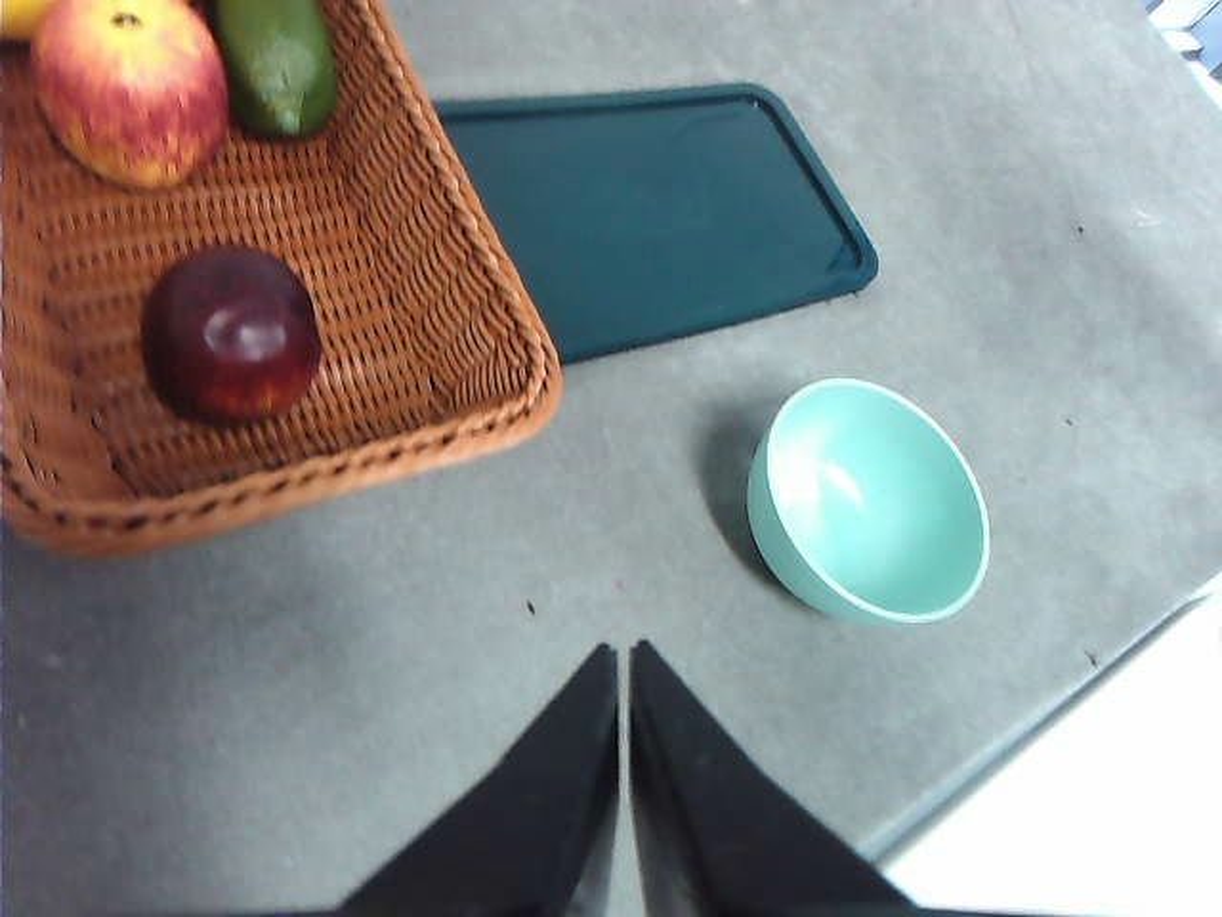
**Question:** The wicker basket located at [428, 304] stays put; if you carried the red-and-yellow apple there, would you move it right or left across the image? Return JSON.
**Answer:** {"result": "right"}

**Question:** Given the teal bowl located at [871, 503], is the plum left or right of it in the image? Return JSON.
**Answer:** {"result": "left"}

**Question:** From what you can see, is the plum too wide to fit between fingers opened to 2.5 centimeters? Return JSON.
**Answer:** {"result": true}

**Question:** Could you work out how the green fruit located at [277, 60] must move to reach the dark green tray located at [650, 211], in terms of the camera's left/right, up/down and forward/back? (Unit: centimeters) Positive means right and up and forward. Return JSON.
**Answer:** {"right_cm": 16.3, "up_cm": -2.7, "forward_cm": 12.8}

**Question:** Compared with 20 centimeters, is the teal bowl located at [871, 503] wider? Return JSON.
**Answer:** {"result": false}

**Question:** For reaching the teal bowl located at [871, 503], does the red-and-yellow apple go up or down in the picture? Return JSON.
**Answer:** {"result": "down"}

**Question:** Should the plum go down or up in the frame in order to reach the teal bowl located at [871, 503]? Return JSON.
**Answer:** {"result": "down"}

